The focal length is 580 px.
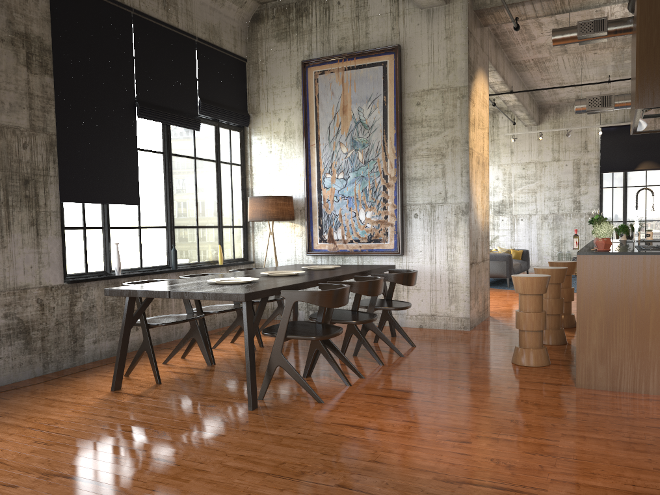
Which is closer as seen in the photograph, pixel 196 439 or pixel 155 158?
pixel 196 439

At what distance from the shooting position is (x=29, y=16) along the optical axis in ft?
20.3

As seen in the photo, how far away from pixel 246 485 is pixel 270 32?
26.2 feet

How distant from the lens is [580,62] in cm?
1354

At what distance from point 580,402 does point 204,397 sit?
3.32 meters

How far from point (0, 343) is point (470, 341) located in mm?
5499

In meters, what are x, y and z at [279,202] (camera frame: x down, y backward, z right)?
(-0.69, -8.96, -0.79)

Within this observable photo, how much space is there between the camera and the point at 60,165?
6509 mm

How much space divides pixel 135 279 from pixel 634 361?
19.0ft

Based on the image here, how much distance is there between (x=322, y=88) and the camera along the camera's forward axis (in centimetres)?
919

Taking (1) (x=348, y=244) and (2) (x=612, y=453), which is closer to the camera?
(2) (x=612, y=453)

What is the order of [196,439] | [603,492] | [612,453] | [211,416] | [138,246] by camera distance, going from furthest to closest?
[138,246], [211,416], [196,439], [612,453], [603,492]

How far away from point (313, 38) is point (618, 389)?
682cm

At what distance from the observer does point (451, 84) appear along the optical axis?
8.35m

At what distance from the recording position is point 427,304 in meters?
8.62

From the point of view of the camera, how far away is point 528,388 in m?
5.31

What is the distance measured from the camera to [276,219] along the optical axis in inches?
352

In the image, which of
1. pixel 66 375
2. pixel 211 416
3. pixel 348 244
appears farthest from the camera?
pixel 348 244

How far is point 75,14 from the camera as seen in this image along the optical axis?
6.74 m

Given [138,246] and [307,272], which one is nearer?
[307,272]

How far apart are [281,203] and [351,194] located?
1.09m

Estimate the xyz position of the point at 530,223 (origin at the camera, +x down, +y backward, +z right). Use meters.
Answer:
(-0.77, -18.55, 6.46)

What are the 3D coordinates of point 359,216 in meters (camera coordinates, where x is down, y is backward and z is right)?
(-0.47, -9.00, 0.46)
